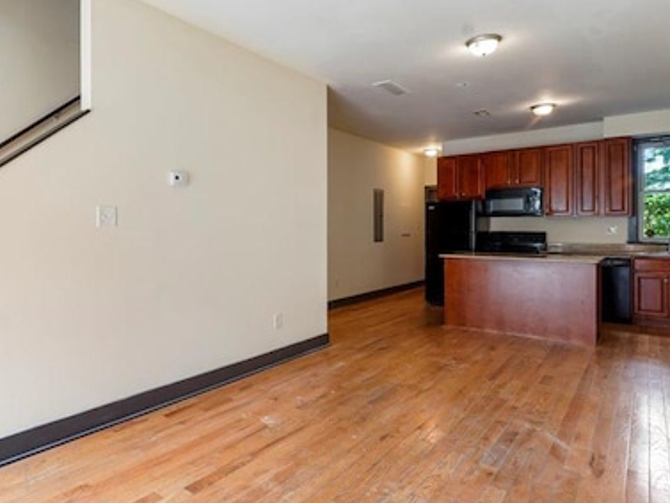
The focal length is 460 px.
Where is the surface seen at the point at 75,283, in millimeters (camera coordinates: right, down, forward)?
(-1548, 193, 2518)

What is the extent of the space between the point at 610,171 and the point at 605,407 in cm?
422

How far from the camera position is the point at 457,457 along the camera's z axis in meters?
2.66

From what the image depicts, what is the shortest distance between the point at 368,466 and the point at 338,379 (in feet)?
4.35

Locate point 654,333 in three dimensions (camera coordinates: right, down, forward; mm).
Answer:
(3507, 886, 6084)

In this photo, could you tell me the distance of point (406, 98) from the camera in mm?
5380

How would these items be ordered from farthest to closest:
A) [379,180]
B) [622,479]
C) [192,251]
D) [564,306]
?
[379,180]
[564,306]
[192,251]
[622,479]

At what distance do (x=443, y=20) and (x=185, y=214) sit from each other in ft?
7.58

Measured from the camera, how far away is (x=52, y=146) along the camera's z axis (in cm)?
236

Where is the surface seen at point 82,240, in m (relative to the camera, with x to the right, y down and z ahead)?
(-1.53, -0.06, 2.55)

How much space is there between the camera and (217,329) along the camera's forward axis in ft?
11.6

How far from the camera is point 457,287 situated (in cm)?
598

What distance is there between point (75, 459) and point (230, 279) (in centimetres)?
166

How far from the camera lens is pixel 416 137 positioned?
25.5 feet

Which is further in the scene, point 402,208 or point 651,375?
point 402,208

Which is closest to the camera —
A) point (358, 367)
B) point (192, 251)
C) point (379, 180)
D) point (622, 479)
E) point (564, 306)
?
point (622, 479)

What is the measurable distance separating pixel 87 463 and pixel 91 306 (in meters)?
0.85

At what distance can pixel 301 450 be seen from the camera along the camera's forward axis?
261 cm

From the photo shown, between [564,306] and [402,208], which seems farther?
[402,208]

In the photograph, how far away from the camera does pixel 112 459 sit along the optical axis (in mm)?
2356

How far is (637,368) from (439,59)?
10.3 feet

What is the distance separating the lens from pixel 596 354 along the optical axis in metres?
4.97

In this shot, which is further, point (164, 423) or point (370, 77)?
point (370, 77)
